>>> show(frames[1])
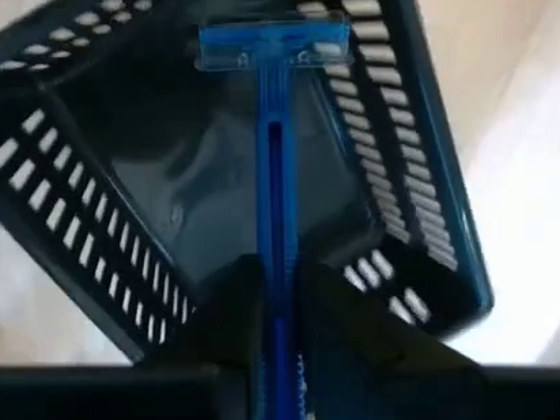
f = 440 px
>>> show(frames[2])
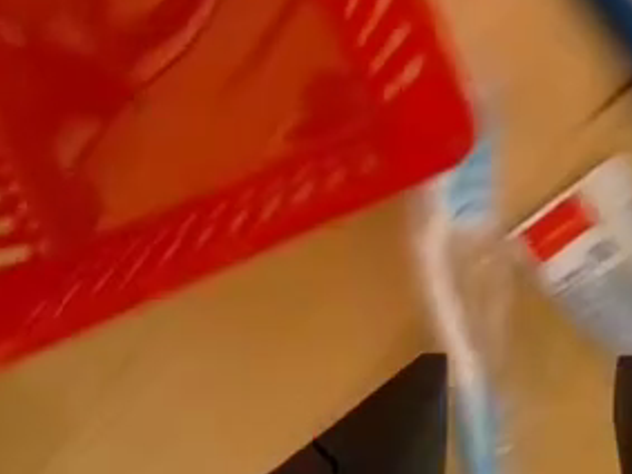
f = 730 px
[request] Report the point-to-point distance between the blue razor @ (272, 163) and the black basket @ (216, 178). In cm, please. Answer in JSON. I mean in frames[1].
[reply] {"result_cm": 7.1}
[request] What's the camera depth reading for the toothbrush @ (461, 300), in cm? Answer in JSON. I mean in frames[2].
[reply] {"result_cm": 18.9}
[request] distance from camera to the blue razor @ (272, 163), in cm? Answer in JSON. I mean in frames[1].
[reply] {"result_cm": 9.9}
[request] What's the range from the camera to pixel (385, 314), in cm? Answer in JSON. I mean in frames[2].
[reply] {"result_cm": 19.0}
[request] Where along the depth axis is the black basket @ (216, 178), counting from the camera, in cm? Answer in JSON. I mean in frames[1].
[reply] {"result_cm": 16.7}
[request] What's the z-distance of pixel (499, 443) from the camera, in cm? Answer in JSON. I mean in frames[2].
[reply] {"result_cm": 19.2}
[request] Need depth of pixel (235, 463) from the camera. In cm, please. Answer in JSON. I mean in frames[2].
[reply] {"result_cm": 19.6}
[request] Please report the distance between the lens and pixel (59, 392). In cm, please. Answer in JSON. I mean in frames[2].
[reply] {"result_cm": 19.7}
